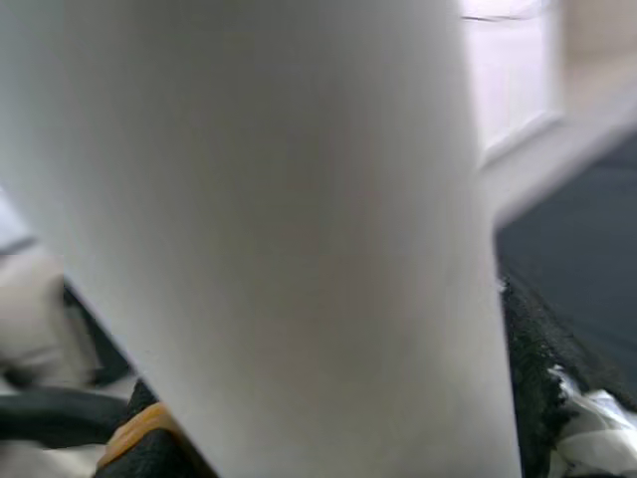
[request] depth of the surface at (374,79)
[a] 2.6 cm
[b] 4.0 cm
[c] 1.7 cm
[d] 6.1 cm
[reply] b
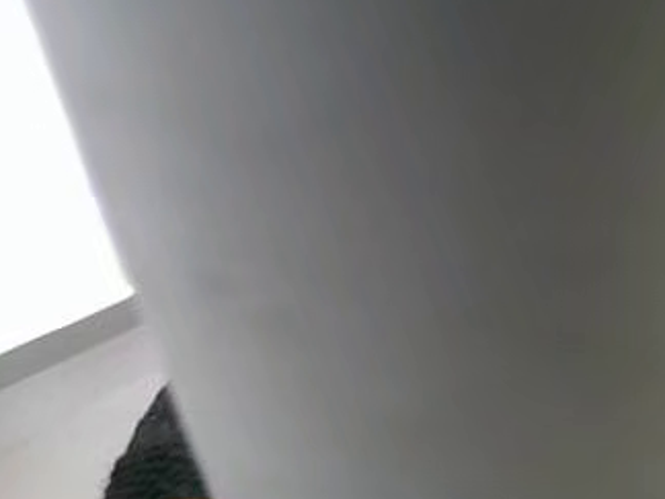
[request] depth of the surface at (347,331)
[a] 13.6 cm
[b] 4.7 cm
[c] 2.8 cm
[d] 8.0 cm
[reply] b
